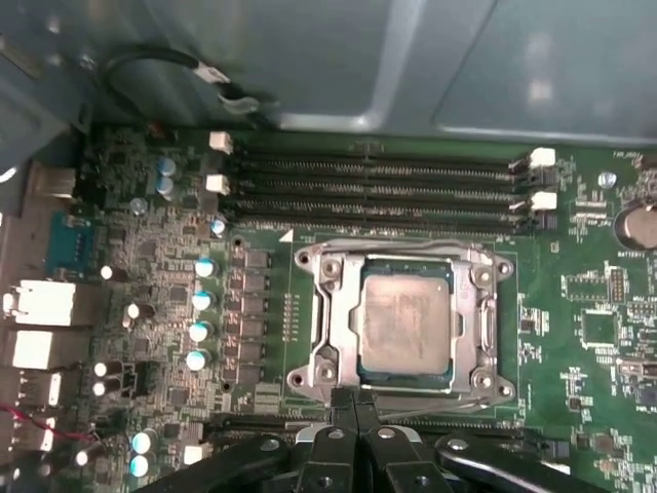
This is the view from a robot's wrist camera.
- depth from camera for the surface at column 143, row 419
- The surface at column 143, row 419 lies at roughly 0.181 m from the camera.
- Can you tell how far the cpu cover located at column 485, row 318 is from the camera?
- Looking through the camera, the cpu cover located at column 485, row 318 is about 0.182 m away.
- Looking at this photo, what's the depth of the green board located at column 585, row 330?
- From the lens, the green board located at column 585, row 330 is about 0.188 m away.
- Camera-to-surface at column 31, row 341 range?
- The surface at column 31, row 341 lies at roughly 0.158 m from the camera.
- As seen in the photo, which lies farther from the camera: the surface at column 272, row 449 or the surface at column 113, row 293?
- Ranking the surface at column 272, row 449 and the surface at column 113, row 293 by depth, the farther comes out as the surface at column 113, row 293.
